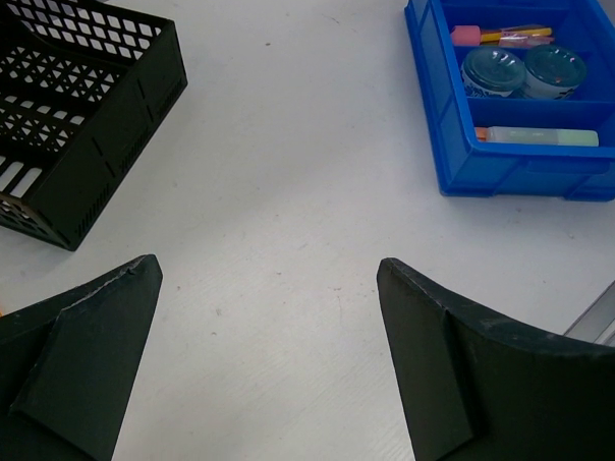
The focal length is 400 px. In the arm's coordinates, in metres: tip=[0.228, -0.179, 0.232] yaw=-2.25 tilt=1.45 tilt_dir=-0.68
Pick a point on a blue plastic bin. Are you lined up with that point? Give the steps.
Blue plastic bin: pixel (473, 168)
Where the gripper would land if lowered vertically: (265, 380)
Gap right in the picture ≈ 0.198 m
Gap up in the picture ≈ 0.187 m
Picture right, in the arm's axes = (cos(yaw), sin(yaw)) = (cos(-2.25), sin(-2.25)) = (-0.628, -0.778)
Picture up, in the arm's axes = (-sin(yaw), cos(yaw)) = (0.778, -0.628)
Move = gap right * picture right + gap up * picture up = 0.198 * (-0.628, -0.778) + 0.187 * (0.778, -0.628) = (0.021, -0.271) m
New position = tip + move = (0.228, -0.179) + (0.021, -0.271) = (0.249, -0.450) m
Distance to move = sqrt(0.021^2 + (-0.271)^2) = 0.272 m
Lined up (within 0.02 m)? 0.272 >= 0.02, so no
